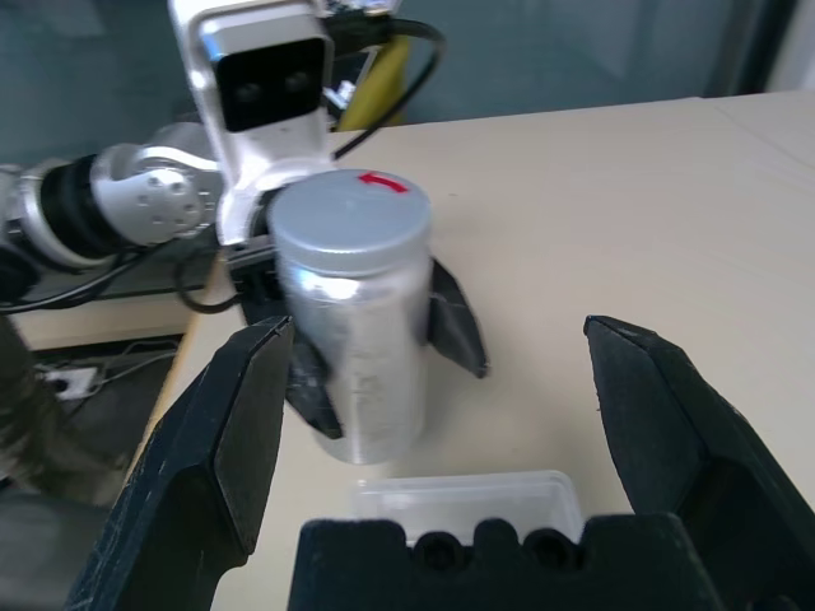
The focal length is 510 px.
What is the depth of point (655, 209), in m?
0.471
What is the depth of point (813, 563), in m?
0.061
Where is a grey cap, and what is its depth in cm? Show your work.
Position in the image: (344, 222)
Endpoints: (269, 222), (429, 222)
Apparent size = 429 - 269 = 160 px
True size ≈ 4.9 cm
Distance from the camera = focal length · true size / apparent size = 510 · 4.9 / 160 = 15.6 cm
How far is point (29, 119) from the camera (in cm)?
127.9
